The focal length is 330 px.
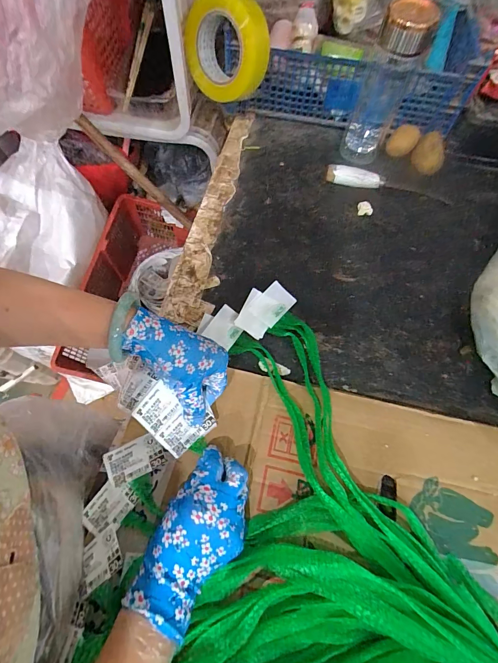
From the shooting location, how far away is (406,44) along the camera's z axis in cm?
40.1

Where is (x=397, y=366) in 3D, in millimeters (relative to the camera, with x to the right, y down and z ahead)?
(193, 46, 425)

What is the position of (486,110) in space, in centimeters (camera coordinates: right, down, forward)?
(37.7, -35.1, 52.3)

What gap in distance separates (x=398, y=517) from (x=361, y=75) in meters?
0.594

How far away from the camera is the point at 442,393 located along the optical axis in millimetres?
411

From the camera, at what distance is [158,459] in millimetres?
359

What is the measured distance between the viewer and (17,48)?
0.381 metres

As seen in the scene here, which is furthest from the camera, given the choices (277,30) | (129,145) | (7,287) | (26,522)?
(129,145)

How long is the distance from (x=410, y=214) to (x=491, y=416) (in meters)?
0.308

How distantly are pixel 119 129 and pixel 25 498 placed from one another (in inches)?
25.60

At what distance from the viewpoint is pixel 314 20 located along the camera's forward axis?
492 millimetres

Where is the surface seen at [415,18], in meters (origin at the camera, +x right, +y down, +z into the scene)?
(0.188, -0.354, 0.372)

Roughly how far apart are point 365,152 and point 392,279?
0.239 m

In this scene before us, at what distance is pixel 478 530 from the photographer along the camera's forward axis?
13.54 inches

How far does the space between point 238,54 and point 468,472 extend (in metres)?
0.637

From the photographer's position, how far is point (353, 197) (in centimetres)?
51.1

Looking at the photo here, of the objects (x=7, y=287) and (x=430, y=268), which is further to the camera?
(x=430, y=268)

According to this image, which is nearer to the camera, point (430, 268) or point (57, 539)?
point (57, 539)

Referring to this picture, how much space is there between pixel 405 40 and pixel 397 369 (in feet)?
1.313

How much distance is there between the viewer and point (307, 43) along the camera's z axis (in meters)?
0.507

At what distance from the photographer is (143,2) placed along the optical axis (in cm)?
60.0

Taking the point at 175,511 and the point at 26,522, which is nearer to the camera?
the point at 26,522

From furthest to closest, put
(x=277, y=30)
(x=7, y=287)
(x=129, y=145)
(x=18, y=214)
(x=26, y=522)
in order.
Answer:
1. (x=129, y=145)
2. (x=18, y=214)
3. (x=277, y=30)
4. (x=7, y=287)
5. (x=26, y=522)
